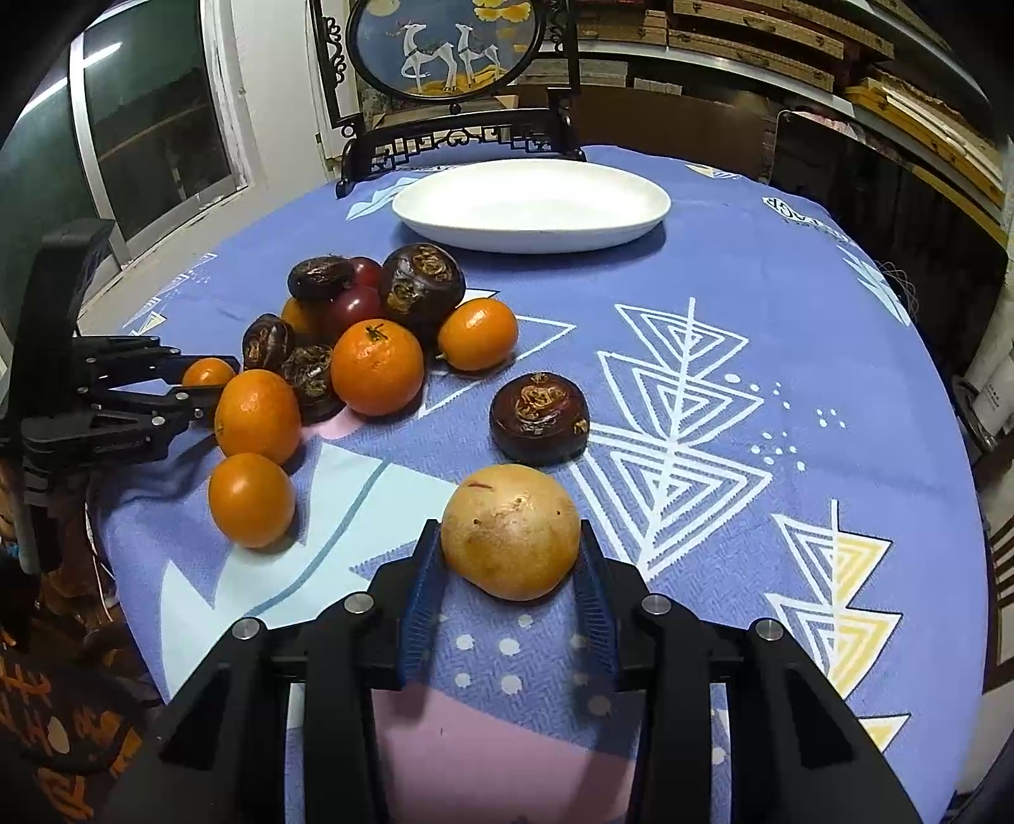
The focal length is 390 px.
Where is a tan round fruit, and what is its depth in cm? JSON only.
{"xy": [512, 525], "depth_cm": 10.0}
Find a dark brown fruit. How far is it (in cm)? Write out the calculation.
Position in the image: (540, 424)
Opposite edges: (491, 426), (587, 410)
Size in the image = √((587 − 491)² + (426 − 410)²) = 97 px
Physical size ≈ 3.9 cm
Depth = focal length × physical size ÷ size in the image = 390 × 3.9 ÷ 97 = 15.7 cm
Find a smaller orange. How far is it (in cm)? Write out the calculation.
Position in the image: (476, 338)
Opposite edges: (443, 352), (515, 316)
Size in the image = √((515 − 443)² + (352 − 316)²) = 80 px
Physical size ≈ 3.9 cm
Depth = focal length × physical size ÷ size in the image = 390 × 3.9 ÷ 80 = 19.0 cm
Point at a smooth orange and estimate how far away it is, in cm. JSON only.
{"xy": [378, 370], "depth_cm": 15.9}
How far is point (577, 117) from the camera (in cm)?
97.0
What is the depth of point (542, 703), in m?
0.096
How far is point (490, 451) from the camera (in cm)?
16.4
